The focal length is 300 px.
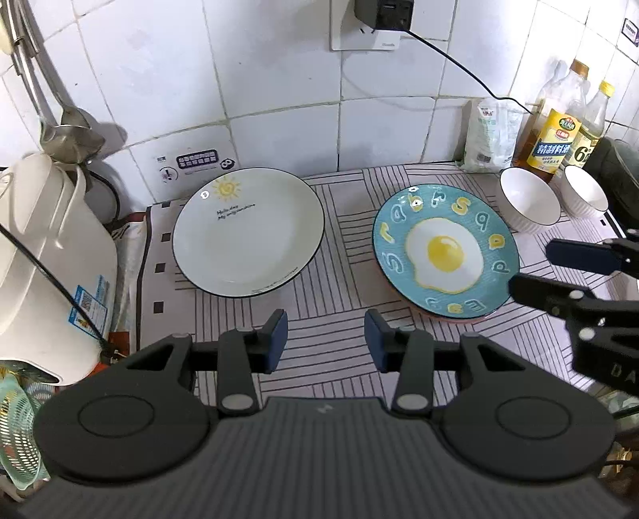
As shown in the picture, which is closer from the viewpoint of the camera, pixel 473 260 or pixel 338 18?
pixel 338 18

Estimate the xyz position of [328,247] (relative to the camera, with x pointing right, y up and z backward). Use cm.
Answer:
(0.7, -0.2, -39.1)

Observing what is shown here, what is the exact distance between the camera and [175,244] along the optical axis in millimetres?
357

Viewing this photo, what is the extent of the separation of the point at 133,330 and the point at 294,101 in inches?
14.46

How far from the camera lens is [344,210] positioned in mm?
426

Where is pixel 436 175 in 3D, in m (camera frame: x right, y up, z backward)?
(0.193, 0.120, -0.472)

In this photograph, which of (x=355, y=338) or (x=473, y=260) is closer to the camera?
(x=355, y=338)

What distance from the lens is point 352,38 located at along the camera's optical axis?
0.293 metres

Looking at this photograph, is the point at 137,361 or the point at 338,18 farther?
the point at 338,18

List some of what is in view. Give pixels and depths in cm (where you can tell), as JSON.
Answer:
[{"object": "cream-coloured kettle-like appliance", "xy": [78, 249], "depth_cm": 25.9}, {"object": "yellow cap", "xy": [606, 88]}, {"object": "white tiled wall", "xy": [260, 71], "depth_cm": 31.2}, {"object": "white plastic bag", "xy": [489, 135], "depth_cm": 40.2}, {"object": "black plug", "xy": [382, 14], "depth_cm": 21.2}]

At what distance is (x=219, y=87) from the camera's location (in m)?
0.316

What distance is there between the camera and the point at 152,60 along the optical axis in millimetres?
256

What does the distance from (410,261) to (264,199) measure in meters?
0.223

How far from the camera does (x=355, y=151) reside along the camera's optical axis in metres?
0.452

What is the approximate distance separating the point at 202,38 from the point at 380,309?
0.380m

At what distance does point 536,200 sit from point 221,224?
0.509 meters

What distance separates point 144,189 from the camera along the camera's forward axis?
1.337ft

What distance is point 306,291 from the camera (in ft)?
1.173
